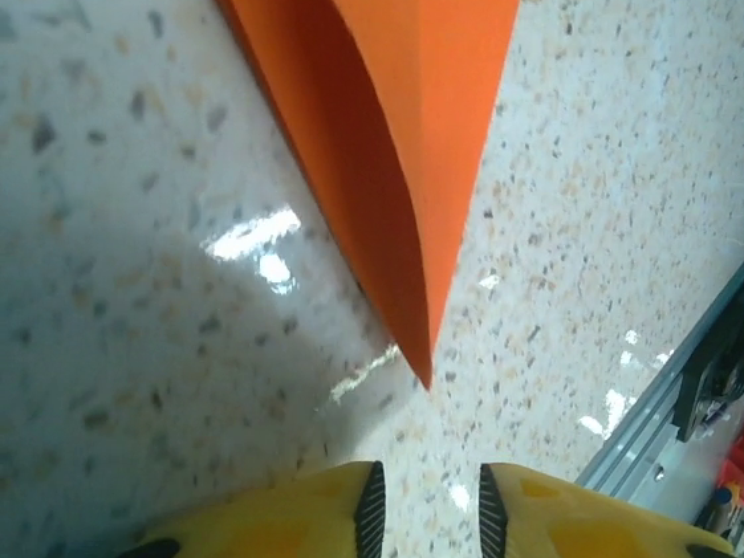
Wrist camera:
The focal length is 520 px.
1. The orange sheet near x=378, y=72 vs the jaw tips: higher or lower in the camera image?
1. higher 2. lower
1
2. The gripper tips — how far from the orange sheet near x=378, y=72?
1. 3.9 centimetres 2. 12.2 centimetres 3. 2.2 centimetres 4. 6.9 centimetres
4
